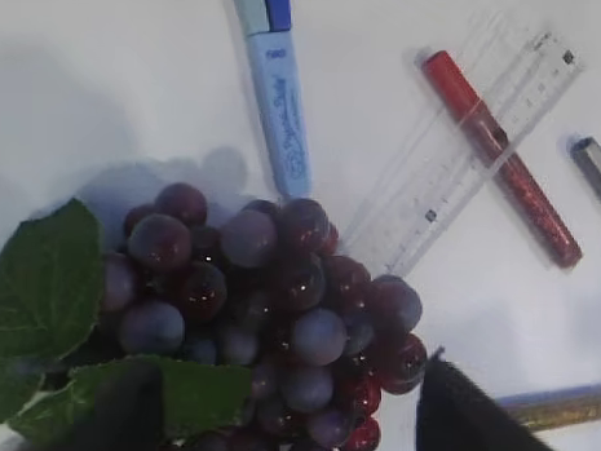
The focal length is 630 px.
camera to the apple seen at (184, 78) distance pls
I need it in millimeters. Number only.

No apple in this image

